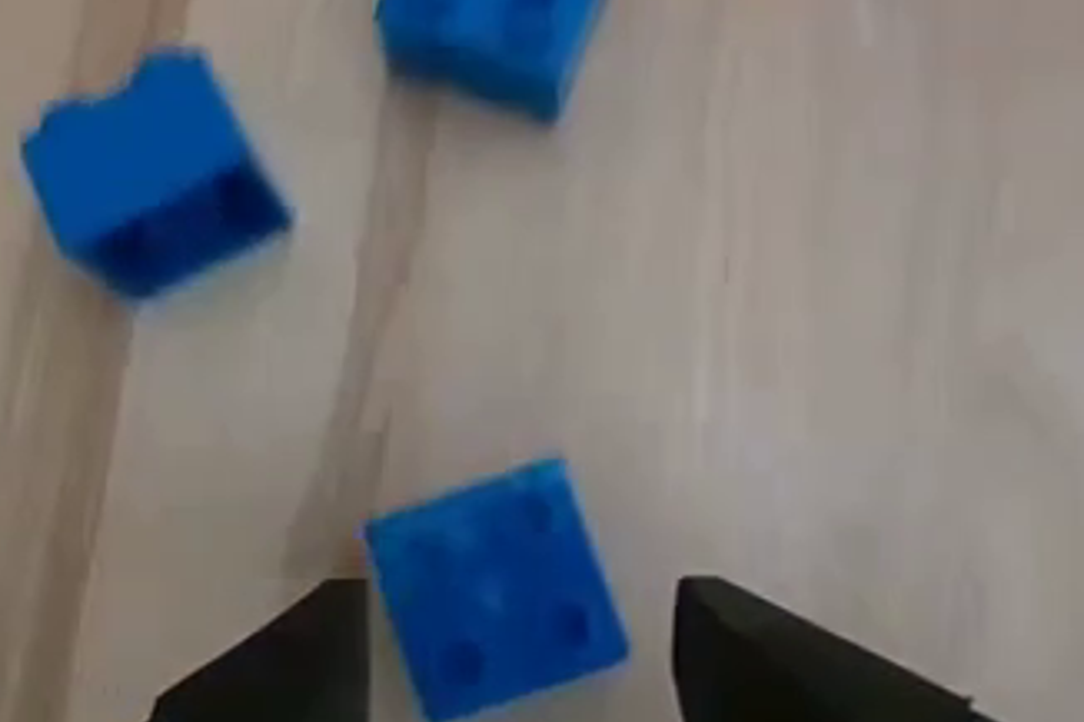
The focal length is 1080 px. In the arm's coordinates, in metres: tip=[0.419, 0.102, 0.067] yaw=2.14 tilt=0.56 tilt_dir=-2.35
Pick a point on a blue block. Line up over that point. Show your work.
Blue block: at (493, 597)
Going straight down, the gripper lands at: (553, 628)
Error right in the image: about -0.008 m
Error up in the image: about 0.004 m
Image right, in the arm's axes = (cos(yaw), sin(yaw)) = (cos(2.14), sin(2.14)) = (-0.539, 0.842)
Image up, in the arm's axes = (-sin(yaw), cos(yaw)) = (-0.842, -0.539)
Move = error right * image right + error up * image up = -0.008 * (-0.539, 0.842) + 0.004 * (-0.842, -0.539) = (0.001, -0.009) m
Goal = tip + move = (0.419, 0.102) + (0.001, -0.009) = (0.420, 0.093) m
Length of the move = sqrt(0.001^2 + (-0.009)^2) = 0.009 m
Lined up to begin with (within 0.02 m)? 0.009 < 0.02, so yes
